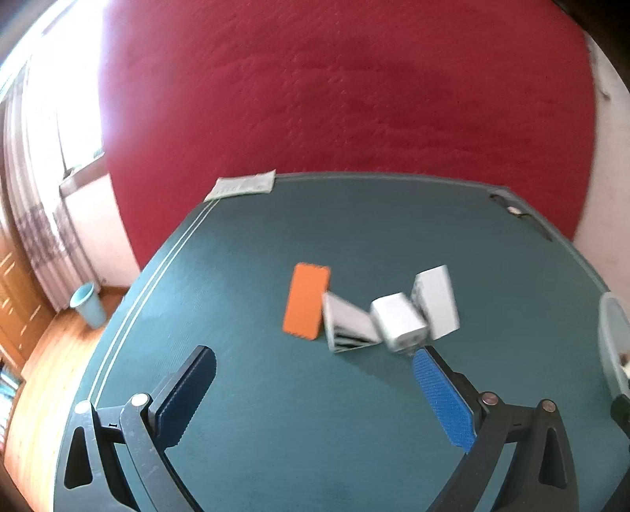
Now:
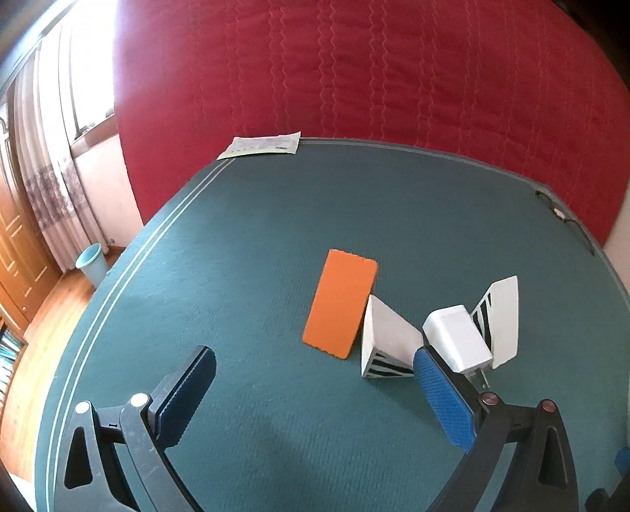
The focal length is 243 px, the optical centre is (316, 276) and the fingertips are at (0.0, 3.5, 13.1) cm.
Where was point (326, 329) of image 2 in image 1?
[298, 320]
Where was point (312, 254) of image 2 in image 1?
[286, 269]
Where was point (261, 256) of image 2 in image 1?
[247, 276]
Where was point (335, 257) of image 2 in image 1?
[301, 268]
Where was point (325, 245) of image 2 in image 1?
[295, 260]
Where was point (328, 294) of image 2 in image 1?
[297, 295]
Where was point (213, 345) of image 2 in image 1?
[211, 346]
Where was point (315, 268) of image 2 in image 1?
[288, 278]
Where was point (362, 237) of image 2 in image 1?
[325, 253]
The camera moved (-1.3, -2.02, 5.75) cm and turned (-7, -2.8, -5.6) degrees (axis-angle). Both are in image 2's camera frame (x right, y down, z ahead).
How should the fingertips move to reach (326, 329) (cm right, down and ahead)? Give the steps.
Same point in image 1: (298, 320)
Lens distortion: small
With the camera's turn undone = (298, 320) rotated by (7, 2.8, 5.6) degrees = (307, 288)
Shift in y = 288 − 329 = -41 px
Pixels from centre = 288 − 276 = 12 px
Depth = (focal length × move down − pixels from centre × move ahead) ÷ shift = (243 × (-2.02) − 12 × 5.75) ÷ (-41) = (-490.86 − 69) ÷ (-41) = -559.86 ÷ (-41) = 13.7 cm
Right of the camera = (x − centre x) × depth ÷ focal length = (326 − 316) × 13.7 ÷ 243 = 0.6 cm
Down from the camera = (y − centre y) × depth ÷ focal length = (329 − 276) × 13.7 ÷ 243 = 3.0 cm
Offset = (right, down, depth) − fingertips = (0.6, 3.0, 13.7) − (0.0, 3.5, 13.1) = (0.6, -0.5, 0.6) cm
Is that point where the fingertips would close? maybe
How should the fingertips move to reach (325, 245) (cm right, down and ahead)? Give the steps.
Same point in image 1: (295, 260)
Lens distortion: too large to triangulate
Depth ≈ 20.5 cm
Right of the camera = (x − centre x) × depth ÷ focal length = (325 − 316) × 20.5 ÷ 243 = 0.8 cm
Down from the camera = (y − centre y) × depth ÷ focal length = (245 − 276) × 20.5 ÷ 243 = -2.6 cm
Offset = (right, down, depth) − fingertips = (0.8, -2.6, 20.5) − (0.0, 3.5, 13.1) = (0.8, -6.1, 7.4) cm
Is that point where the fingertips would close? no
